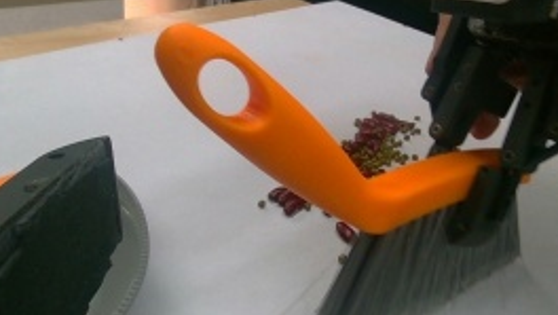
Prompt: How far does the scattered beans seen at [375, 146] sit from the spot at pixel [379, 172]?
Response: 0.034 meters

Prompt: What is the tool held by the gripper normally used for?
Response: Sweeping up small debris

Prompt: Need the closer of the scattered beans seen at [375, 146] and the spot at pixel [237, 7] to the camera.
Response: the scattered beans seen at [375, 146]

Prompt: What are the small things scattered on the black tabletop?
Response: The surface is white, not black; they look like beans.

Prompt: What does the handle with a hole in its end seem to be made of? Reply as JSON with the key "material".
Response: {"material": "plastic"}

